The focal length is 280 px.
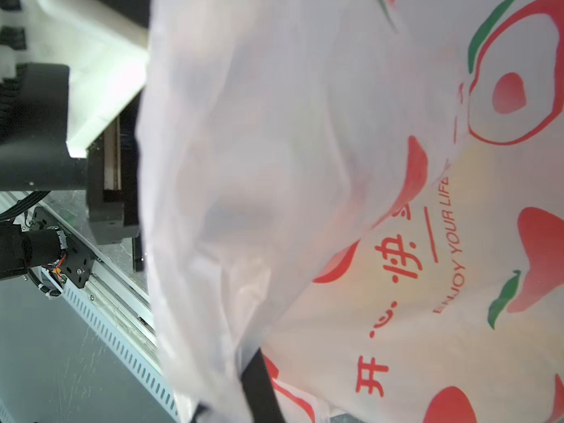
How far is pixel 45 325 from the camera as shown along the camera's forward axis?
518 millimetres

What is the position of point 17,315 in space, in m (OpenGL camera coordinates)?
(-0.596, -0.221, -0.552)

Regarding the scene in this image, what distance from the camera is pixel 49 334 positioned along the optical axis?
0.51 metres

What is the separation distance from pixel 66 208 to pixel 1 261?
15.1cm

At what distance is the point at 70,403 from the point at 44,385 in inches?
3.44

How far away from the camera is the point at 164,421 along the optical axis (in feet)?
1.39

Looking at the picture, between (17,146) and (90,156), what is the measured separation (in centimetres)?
3.3

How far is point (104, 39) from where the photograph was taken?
58 mm

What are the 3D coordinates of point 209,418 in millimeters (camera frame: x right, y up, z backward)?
(-16, -42, -62)

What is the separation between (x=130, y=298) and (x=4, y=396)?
0.49 metres

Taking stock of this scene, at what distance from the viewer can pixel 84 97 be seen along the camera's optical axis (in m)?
0.09

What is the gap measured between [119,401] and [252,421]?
543 millimetres

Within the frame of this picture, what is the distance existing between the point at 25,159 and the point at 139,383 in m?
0.46

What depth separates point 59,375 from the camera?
50.7 centimetres

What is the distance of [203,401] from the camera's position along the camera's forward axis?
6.5cm

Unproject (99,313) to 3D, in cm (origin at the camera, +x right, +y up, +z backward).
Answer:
(-32.9, -17.2, -46.4)

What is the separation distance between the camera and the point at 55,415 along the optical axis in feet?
1.69

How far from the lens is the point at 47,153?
0.334ft
